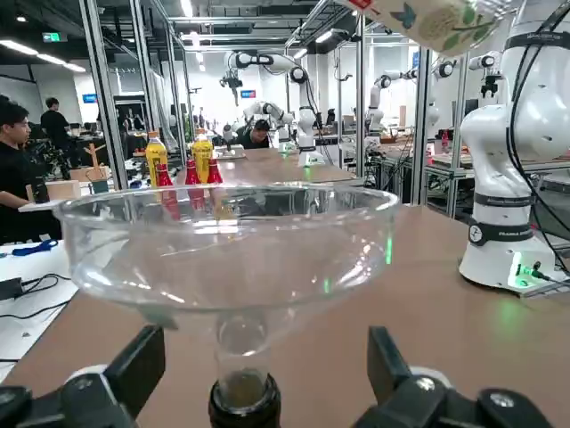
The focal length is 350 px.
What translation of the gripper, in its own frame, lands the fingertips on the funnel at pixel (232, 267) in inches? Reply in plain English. In the end effector's own frame, reaching the funnel at pixel (232, 267) takes a move of 0 inches to the left, 2 inches up and 2 inches back.
